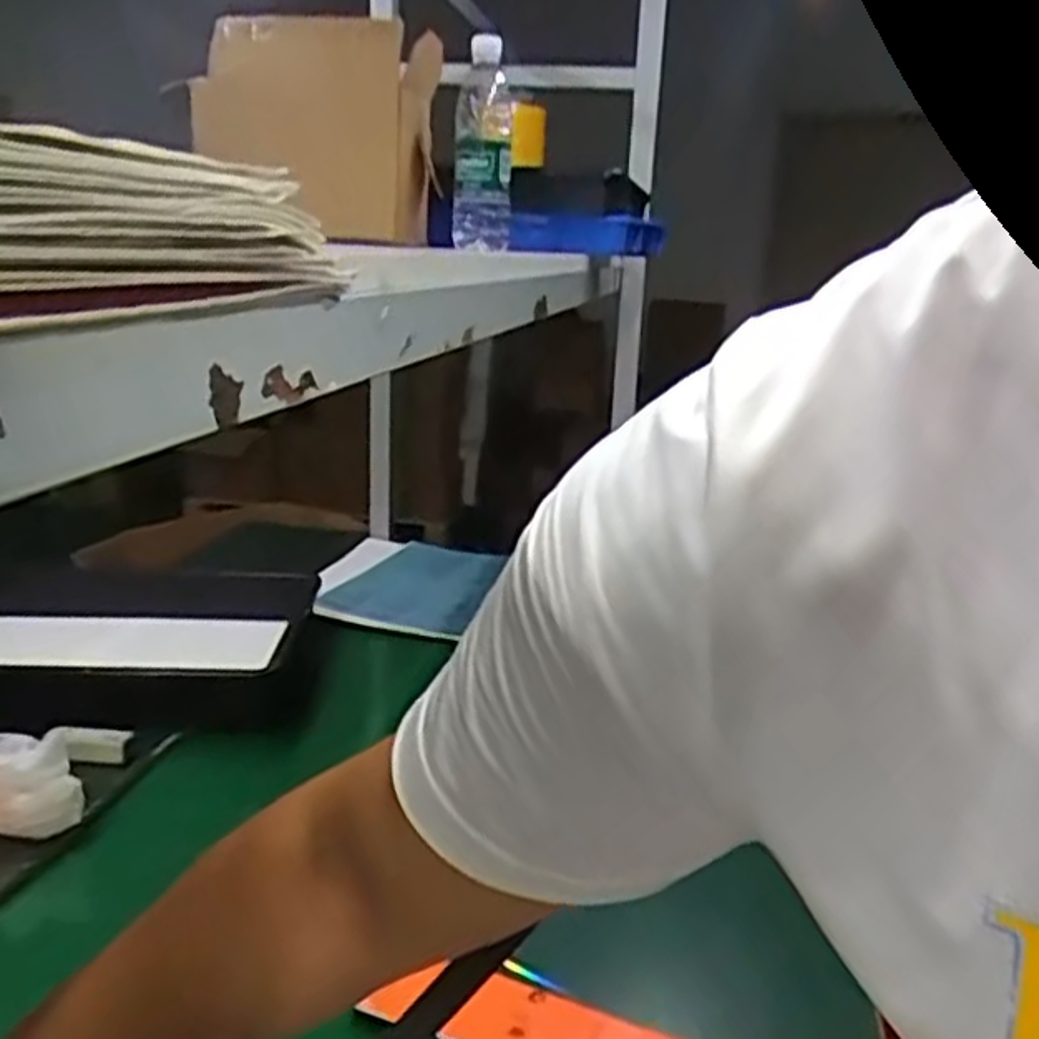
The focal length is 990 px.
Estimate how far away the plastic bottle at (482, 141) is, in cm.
104.5
